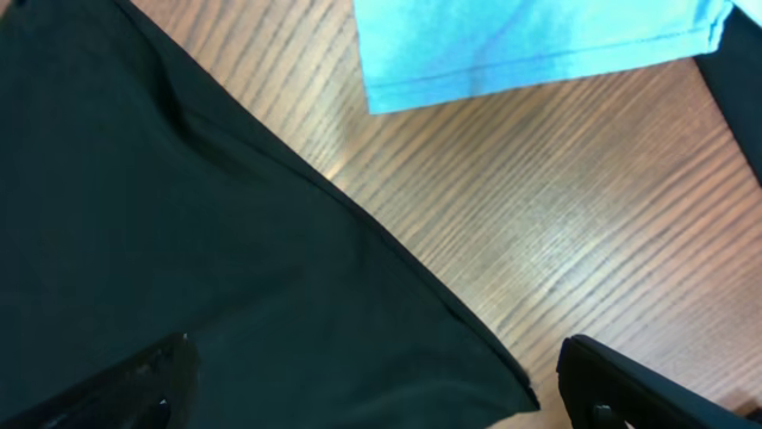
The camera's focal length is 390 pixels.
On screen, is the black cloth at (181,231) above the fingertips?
yes
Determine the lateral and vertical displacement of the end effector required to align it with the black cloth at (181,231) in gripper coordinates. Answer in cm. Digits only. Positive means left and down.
[14.2, 5.6]
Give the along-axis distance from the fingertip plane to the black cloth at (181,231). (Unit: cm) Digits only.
17.2
